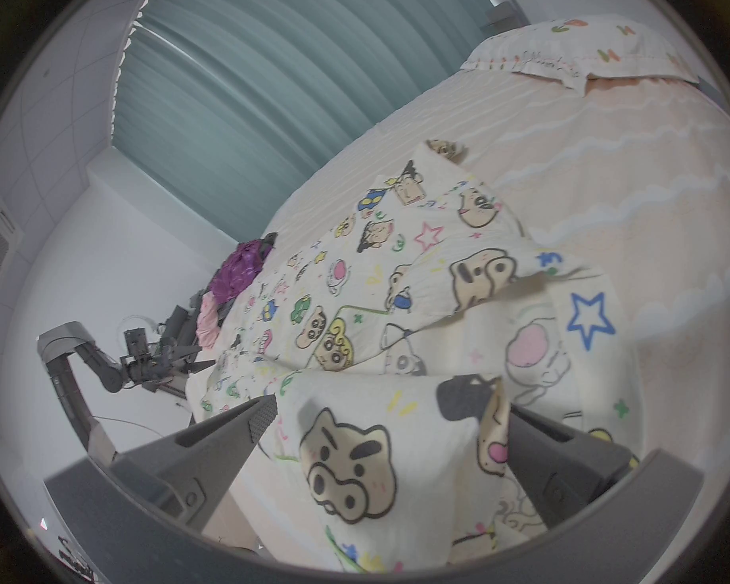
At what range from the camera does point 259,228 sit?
2163mm

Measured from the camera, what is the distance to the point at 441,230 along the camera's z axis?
0.15 meters

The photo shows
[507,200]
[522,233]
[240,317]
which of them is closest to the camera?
[522,233]

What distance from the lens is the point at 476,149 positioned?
0.20 metres

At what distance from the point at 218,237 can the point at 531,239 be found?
118.47 inches

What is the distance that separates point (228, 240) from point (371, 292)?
2902mm

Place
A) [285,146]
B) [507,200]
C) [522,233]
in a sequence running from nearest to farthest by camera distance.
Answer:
[522,233] < [507,200] < [285,146]

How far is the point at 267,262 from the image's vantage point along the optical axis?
640mm

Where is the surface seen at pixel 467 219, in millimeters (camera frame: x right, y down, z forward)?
(76, -54, 138)

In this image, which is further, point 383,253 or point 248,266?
point 248,266

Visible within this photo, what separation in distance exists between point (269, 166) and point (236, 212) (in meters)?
0.83

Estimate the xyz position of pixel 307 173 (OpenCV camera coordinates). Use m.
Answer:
(-0.474, -0.972, 1.518)

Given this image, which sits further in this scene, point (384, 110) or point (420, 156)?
point (384, 110)

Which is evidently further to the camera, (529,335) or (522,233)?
(522,233)

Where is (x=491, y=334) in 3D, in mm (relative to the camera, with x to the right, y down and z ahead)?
(66, 22, 95)

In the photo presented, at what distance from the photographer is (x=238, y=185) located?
167.1 centimetres

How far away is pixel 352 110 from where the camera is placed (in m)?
1.07

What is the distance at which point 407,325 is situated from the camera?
0.444 feet

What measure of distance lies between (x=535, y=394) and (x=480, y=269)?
0.221ft

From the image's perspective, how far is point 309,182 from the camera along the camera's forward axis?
1.15m

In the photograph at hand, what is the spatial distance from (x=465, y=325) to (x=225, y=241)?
9.804 feet

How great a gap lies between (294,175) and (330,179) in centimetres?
111.9

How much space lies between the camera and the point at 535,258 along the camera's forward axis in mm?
77
